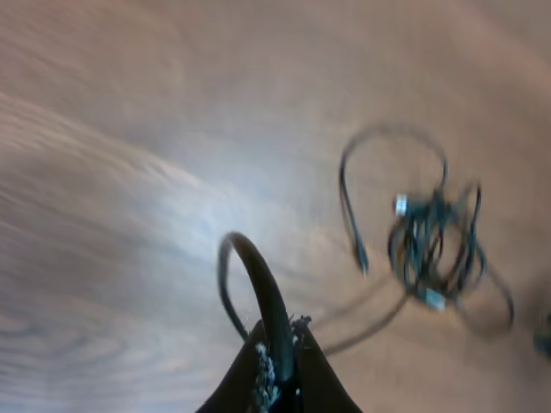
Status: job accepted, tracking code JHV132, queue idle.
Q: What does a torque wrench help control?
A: How tightly a fastener is turned
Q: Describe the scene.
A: A blurry view looks down on a brown surface with wood grain and a pale patch of reflected light. A tangled dark cable lies toward the right, with one thin end sticking out. A dark gripper at the bottom edge has a dark cable looping up near it.
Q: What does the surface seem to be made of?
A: It seems to be made of wood.
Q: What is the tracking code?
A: JHV132
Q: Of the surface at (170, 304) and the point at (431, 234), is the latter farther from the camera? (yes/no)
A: Yes.
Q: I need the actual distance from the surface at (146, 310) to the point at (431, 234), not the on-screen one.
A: That's roughly 0.321 m.
